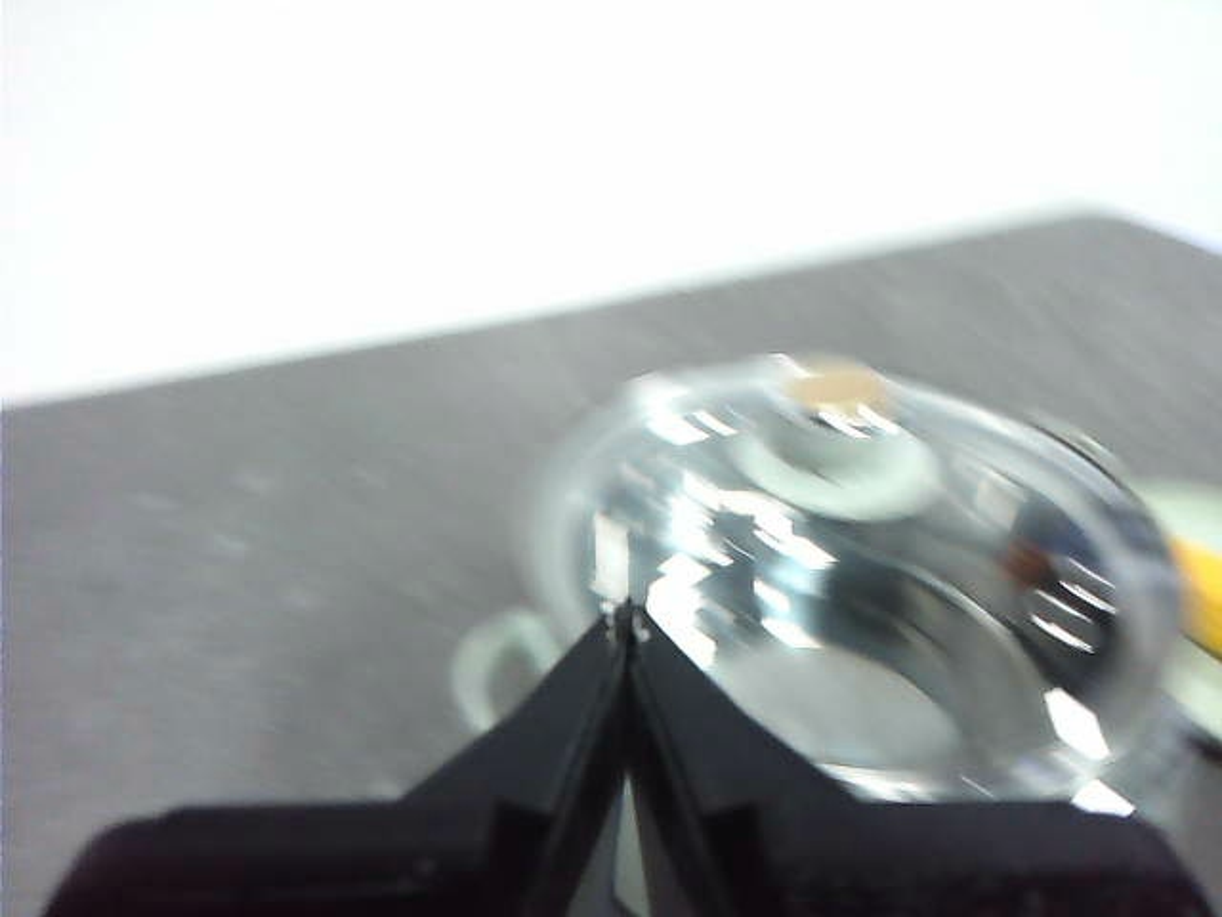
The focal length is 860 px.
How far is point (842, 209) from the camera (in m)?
0.951
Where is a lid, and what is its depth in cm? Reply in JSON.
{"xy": [909, 581], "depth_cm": 41.1}
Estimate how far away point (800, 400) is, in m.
0.300
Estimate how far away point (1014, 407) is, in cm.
66.9
